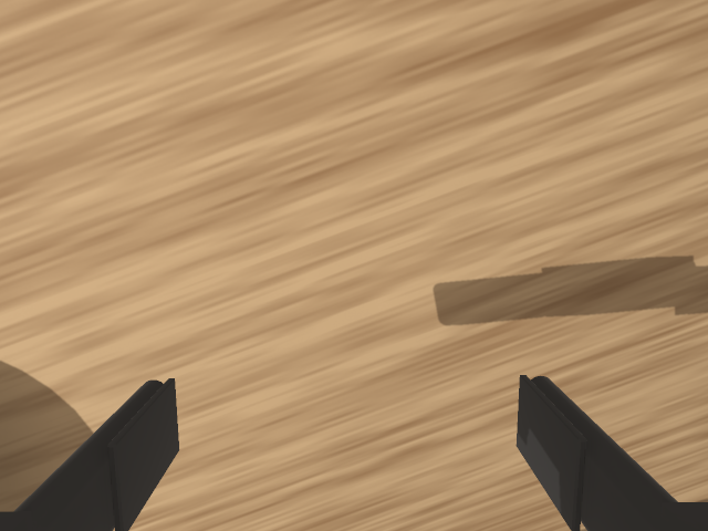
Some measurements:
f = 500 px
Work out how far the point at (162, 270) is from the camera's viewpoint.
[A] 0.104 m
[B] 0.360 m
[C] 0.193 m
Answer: C
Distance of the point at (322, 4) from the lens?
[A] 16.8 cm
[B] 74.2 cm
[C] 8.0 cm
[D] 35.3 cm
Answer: A
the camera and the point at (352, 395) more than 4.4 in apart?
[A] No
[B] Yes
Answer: B
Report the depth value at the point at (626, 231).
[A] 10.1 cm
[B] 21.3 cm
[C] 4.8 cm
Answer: B
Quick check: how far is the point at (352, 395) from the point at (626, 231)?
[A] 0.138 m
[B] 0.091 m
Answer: A
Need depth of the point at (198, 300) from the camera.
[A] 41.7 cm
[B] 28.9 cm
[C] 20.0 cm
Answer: C
